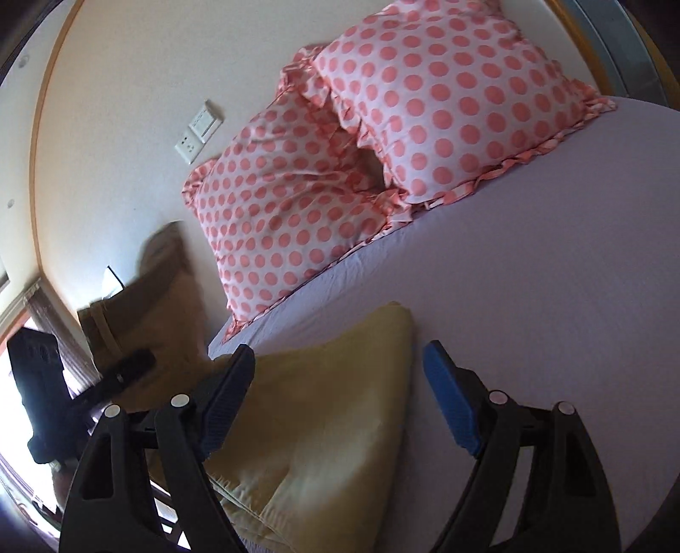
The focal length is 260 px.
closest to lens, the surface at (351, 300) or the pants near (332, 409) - The pants near (332, 409)
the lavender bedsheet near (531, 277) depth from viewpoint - 152 mm
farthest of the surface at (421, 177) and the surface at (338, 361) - The surface at (421, 177)
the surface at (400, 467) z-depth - 117 mm
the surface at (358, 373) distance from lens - 173 mm
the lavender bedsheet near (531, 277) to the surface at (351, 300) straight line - 216 mm
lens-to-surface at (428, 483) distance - 99 mm
